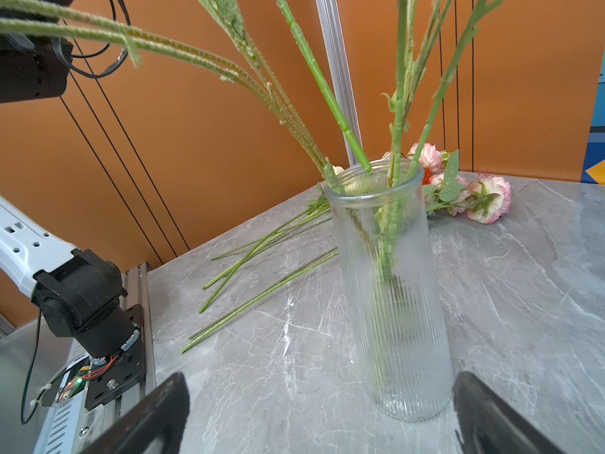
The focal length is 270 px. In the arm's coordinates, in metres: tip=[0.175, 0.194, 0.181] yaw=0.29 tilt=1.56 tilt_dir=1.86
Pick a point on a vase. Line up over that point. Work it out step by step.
Vase: pixel (378, 215)
Going straight down, the gripper lands: below the picture
Offset right in the picture ≈ 0.042 m
Offset up in the picture ≈ 0.091 m
Picture right, in the arm's axes = (cos(yaw), sin(yaw)) = (cos(0.29), sin(0.29)) = (0.958, 0.286)
Picture up, in the arm's axes = (-sin(yaw), cos(yaw)) = (-0.286, 0.958)
Move = offset right × picture right + offset up × picture up = 0.042 × (0.958, 0.286) + 0.091 × (-0.286, 0.958) = (0.014, 0.099) m
New position = tip + move = (0.175, 0.194) + (0.014, 0.099) = (0.189, 0.293) m
Length of the move = √(0.014² + 0.099²) = 0.100 m
Lined up before moving (within 0.02 m)? 0.100 ≥ 0.02, so no
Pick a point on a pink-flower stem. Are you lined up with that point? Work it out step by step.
Pink-flower stem: pixel (203, 333)
Going straight down, the gripper lands: below the picture
Offset right in the picture ≈ -0.228 m
Offset up in the picture ≈ 0.237 m
Picture right, in the arm's axes = (cos(yaw), sin(yaw)) = (cos(0.29), sin(0.29)) = (0.958, 0.286)
Picture up, in the arm's axes = (-sin(yaw), cos(yaw)) = (-0.286, 0.958)
Move = offset right × picture right + offset up × picture up = -0.228 × (0.958, 0.286) + 0.237 × (-0.286, 0.958) = (-0.286, 0.162) m
New position = tip + move = (0.175, 0.194) + (-0.286, 0.162) = (-0.111, 0.356) m
Length of the move = √((-0.286)² + 0.162²) = 0.329 m
Lined up (within 0.02 m)? 0.329 ≥ 0.02, so no
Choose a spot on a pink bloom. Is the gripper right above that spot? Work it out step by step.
Pink bloom: pixel (493, 200)
Going straight down, the gripper lands: below the picture
Offset right in the picture ≈ 0.253 m
Offset up in the picture ≈ 0.339 m
Picture right, in the arm's axes = (cos(yaw), sin(yaw)) = (cos(0.29), sin(0.29)) = (0.958, 0.286)
Picture up, in the arm's axes = (-sin(yaw), cos(yaw)) = (-0.286, 0.958)
Move = offset right × picture right + offset up × picture up = 0.253 × (0.958, 0.286) + 0.339 × (-0.286, 0.958) = (0.145, 0.397) m
New position = tip + move = (0.175, 0.194) + (0.145, 0.397) = (0.320, 0.591) m
Length of the move = √(0.145² + 0.397²) = 0.423 m
Lined up (within 0.02 m)? 0.423 ≥ 0.02, so no
